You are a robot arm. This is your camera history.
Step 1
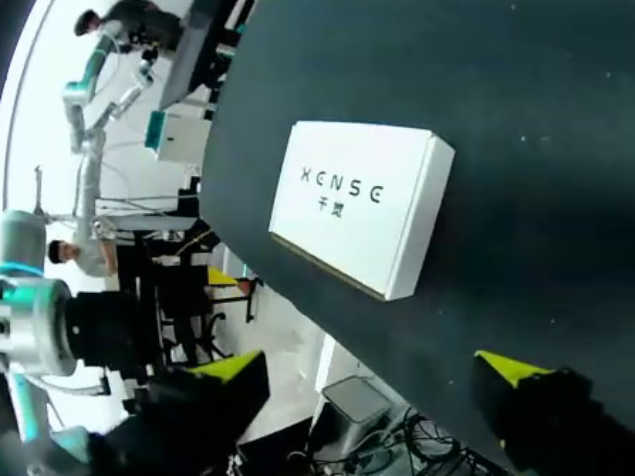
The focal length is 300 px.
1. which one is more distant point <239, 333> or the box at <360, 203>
Point <239, 333>.
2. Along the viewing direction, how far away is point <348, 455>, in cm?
97.0cm.
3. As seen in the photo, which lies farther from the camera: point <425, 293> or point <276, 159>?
Point <276, 159>.
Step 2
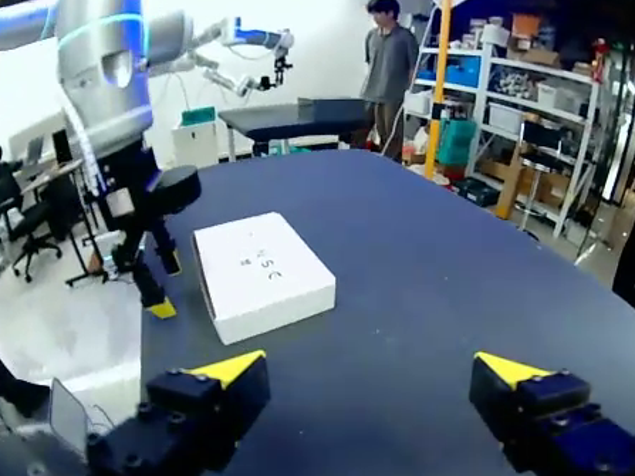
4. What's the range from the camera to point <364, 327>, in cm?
33.3cm.
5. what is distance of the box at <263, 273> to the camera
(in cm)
36.5cm.
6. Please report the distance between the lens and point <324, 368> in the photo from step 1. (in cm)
147.9cm.
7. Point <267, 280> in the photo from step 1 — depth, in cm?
48.2cm.
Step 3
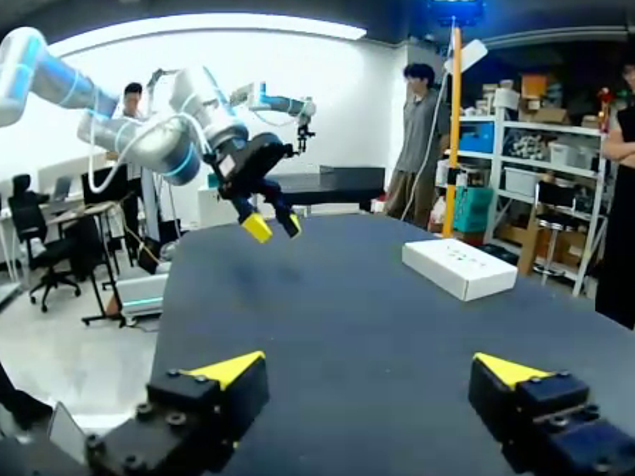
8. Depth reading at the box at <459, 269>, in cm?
48.5cm.
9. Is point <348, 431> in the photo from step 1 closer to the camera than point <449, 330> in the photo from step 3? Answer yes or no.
No.
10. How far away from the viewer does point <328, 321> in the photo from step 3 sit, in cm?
42.4cm.
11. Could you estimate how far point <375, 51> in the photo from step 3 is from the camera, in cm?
334.5cm.
